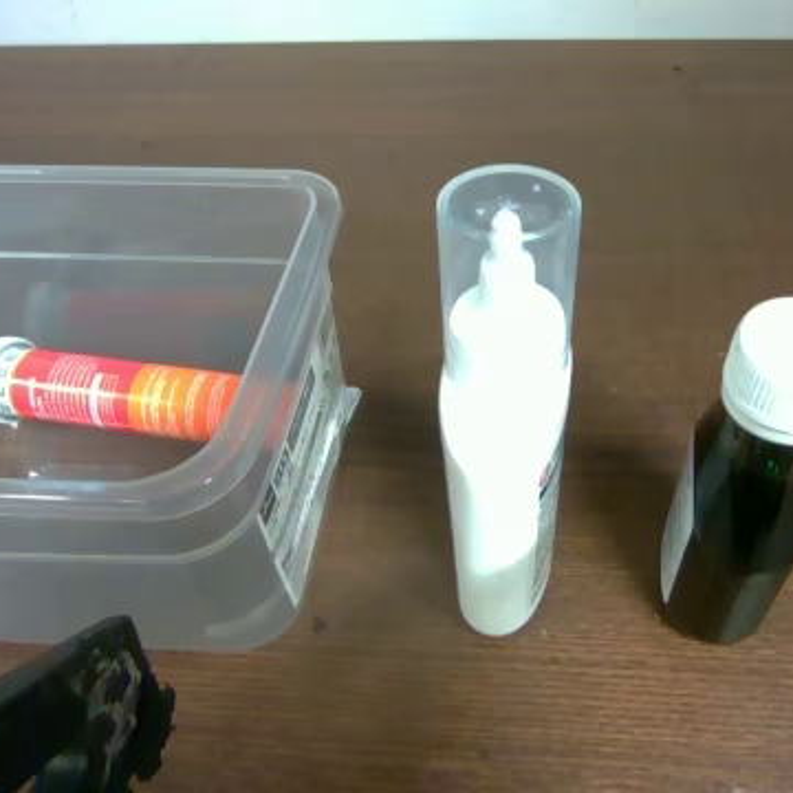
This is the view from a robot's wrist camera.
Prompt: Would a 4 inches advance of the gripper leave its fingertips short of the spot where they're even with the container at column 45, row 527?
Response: no

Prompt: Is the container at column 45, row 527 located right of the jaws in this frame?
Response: no

